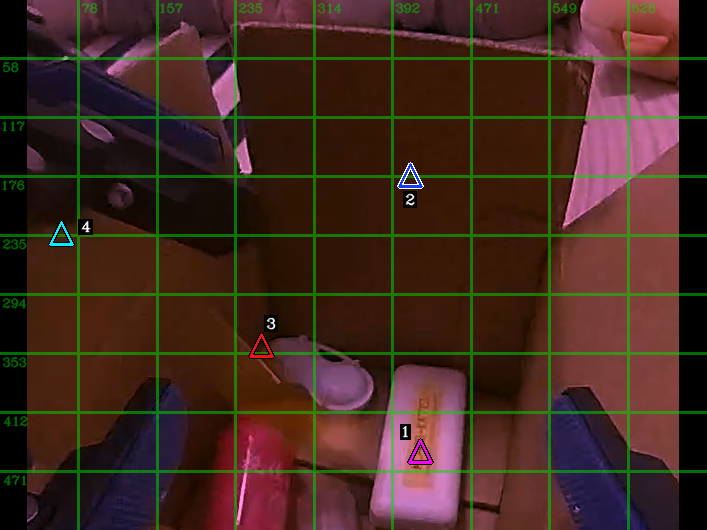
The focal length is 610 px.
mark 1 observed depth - 24.9 cm
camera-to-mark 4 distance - 15.6 cm
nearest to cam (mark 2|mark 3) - mark 2
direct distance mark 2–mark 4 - 12.8 cm
